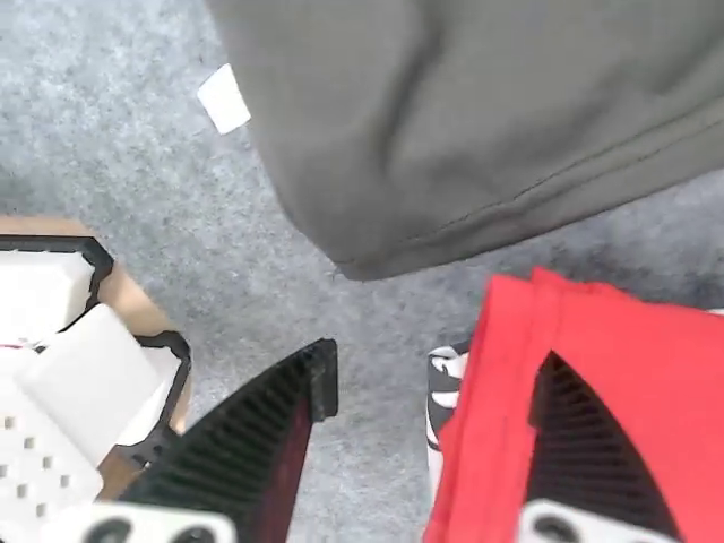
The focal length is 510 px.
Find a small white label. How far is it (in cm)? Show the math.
Location: (220, 95)
Edges: (206, 110), (239, 91)
Span in pixels = √((239 - 206)² + (110 - 91)²) = 38 px
Actual span ≈ 1.4 cm
Distance from the camera = focal length × actual span / span in pixels = 510 × 1.4 / 38 = 18.8 cm
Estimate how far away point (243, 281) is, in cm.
21.0
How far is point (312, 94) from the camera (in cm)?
16.8
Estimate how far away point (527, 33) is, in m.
0.15
